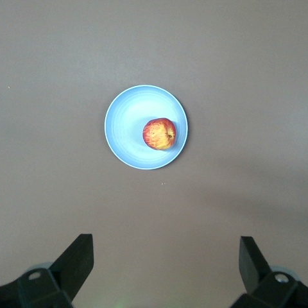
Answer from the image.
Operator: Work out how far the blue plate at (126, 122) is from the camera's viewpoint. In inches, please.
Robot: 24.0 in.
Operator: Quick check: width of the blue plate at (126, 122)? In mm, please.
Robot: 201 mm.
